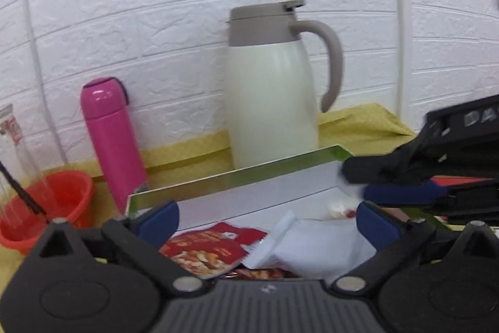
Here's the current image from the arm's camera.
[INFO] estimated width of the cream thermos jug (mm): 148
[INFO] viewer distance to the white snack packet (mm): 205
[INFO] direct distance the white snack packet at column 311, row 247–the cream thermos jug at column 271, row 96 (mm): 187
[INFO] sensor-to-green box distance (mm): 328
